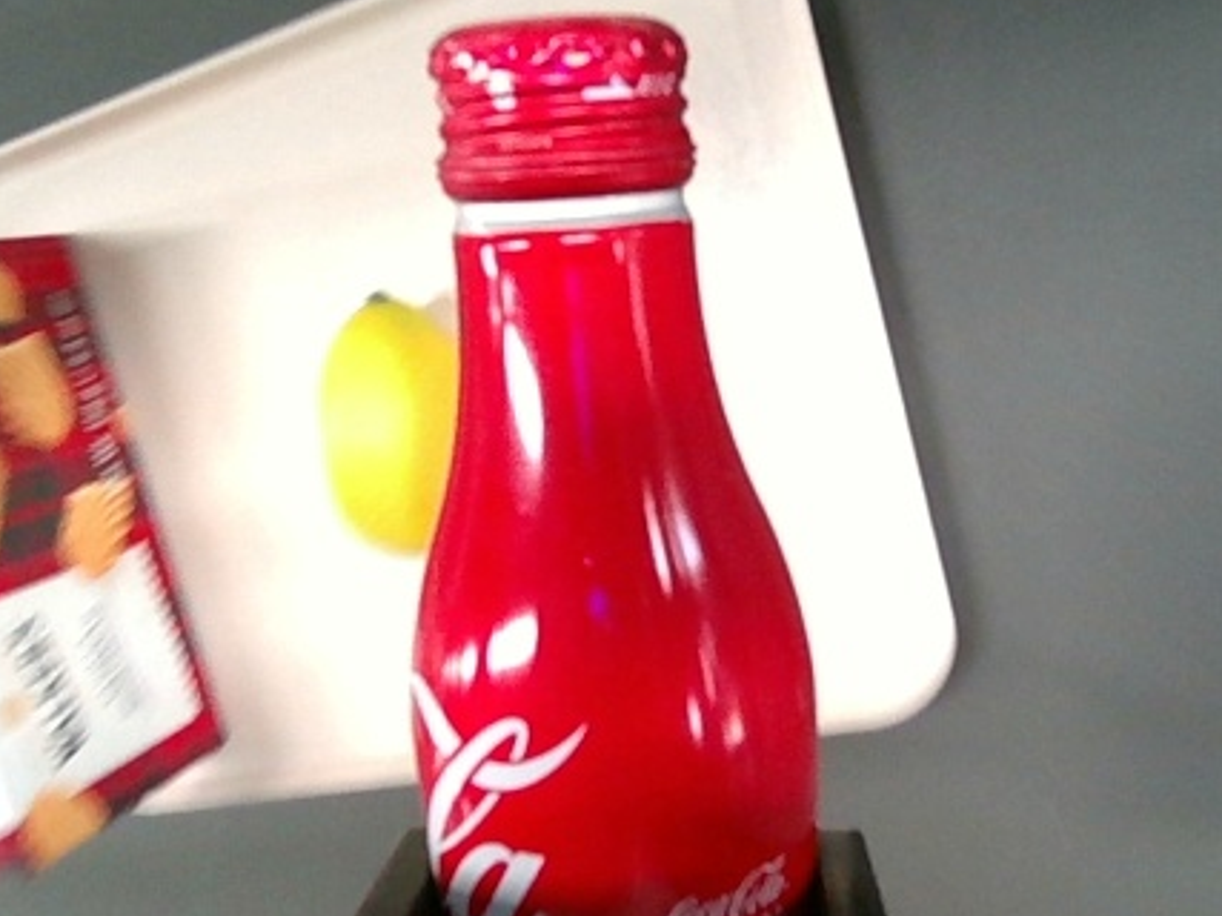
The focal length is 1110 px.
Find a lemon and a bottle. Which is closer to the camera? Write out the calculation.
Lemon: at (393, 359), depth ≈ 34.7 cm
Bottle: at (613, 688), depth ≈ 11.5 cm
Depths: 11.5 < 34.7
Closer: bottle
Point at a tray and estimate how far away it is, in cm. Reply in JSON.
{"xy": [253, 190], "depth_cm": 39.7}
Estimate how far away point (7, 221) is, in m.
0.430
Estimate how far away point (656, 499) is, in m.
0.116
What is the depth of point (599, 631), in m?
0.114
